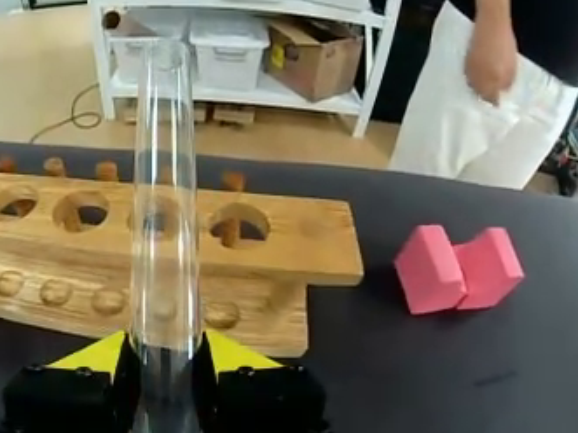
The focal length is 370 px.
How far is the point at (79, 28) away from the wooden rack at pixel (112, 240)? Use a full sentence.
The estimated distance from the wooden rack at pixel (112, 240) to the point at (79, 28) is 279 cm.
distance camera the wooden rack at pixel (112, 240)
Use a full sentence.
The wooden rack at pixel (112, 240) sits 12 cm from the camera.
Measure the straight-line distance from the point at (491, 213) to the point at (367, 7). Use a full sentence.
The distance of the point at (491, 213) from the point at (367, 7) is about 120 cm.
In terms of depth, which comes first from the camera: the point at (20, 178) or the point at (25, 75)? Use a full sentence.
When the point at (20, 178) and the point at (25, 75) are compared by distance to the camera, the closer is the point at (20, 178).
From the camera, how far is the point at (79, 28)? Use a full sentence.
Relative to the camera, the point at (79, 28) sits at a depth of 211 cm.
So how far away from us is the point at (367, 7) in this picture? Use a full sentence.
The scene depth at the point at (367, 7) is 123 cm.
